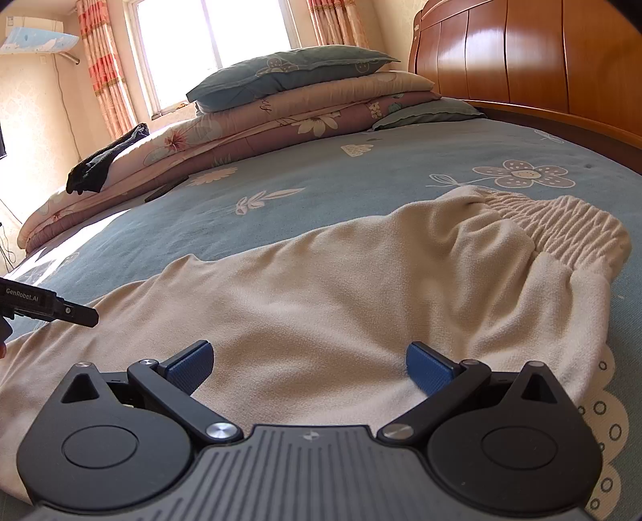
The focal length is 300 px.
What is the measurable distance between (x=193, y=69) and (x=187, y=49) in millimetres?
211

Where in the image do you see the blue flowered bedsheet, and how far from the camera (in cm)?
[361,168], 46.6 cm

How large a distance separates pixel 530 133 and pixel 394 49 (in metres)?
1.790

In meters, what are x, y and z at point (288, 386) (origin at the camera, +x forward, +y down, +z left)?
(0.142, 0.055, 0.011)

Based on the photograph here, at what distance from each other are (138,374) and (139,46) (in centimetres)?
304.4

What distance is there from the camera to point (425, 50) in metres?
1.057

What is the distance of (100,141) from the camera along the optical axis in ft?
6.580

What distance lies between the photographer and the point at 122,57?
1.698 m

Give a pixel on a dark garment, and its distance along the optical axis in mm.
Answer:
(104, 160), 821 mm

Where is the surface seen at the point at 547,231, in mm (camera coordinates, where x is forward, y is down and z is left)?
(129, -25, -134)

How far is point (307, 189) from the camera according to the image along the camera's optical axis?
17.02 inches

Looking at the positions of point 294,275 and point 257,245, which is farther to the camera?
point 257,245

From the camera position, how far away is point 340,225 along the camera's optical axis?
23.8cm

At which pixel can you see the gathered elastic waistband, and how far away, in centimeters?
(561, 224), 12.3 centimeters

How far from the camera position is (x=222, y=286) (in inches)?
9.18

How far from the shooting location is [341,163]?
1.695 ft

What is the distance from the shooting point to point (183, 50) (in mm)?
1860

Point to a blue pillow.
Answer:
[289, 68]

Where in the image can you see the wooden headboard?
(521,52)

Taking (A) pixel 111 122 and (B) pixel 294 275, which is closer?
(B) pixel 294 275

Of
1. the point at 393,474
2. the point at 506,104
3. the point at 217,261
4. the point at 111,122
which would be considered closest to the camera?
the point at 393,474

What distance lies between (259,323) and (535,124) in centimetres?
83.8
